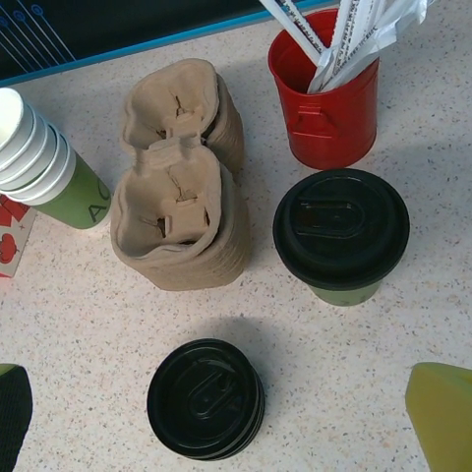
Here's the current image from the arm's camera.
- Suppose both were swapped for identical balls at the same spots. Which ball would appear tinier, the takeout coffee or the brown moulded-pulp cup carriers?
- The brown moulded-pulp cup carriers
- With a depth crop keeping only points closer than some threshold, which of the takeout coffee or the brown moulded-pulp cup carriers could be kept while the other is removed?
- The takeout coffee
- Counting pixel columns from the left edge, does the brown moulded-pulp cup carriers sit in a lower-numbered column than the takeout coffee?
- Yes
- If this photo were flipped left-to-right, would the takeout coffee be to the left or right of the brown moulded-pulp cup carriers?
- Left
